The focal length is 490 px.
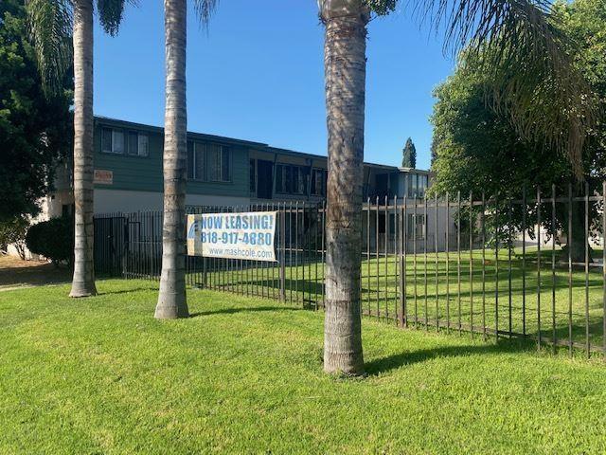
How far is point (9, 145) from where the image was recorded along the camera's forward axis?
1343 cm

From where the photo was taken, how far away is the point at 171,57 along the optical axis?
809 centimetres

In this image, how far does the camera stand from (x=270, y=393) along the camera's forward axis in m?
4.48

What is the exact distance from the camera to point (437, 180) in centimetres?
1873

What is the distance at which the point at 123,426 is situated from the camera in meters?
3.92

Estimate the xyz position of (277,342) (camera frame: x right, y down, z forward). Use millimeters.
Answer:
(-319, 1463, 6238)

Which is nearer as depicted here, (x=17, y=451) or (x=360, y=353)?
(x=17, y=451)

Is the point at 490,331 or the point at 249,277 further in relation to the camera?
the point at 249,277

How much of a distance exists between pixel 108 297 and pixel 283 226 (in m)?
4.15

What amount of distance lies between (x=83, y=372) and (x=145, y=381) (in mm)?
860

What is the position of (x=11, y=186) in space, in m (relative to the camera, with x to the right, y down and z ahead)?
(-7.89, -1.12, 13.29)

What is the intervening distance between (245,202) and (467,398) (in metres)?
18.9

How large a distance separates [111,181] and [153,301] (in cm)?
997

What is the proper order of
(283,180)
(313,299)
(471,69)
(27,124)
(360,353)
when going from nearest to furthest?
(360,353), (471,69), (313,299), (27,124), (283,180)

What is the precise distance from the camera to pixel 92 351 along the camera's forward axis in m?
6.02

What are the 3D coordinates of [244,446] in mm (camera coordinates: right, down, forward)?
(-419, 1577, 3529)

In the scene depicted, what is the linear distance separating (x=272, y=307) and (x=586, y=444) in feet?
19.5

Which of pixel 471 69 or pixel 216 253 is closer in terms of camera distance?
pixel 471 69

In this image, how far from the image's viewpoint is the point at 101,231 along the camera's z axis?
628 inches

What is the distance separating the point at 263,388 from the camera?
4629 millimetres

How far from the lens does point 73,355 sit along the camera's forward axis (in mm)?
5863

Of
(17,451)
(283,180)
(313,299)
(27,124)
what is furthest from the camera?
(283,180)

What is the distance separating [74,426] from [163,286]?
4009 millimetres
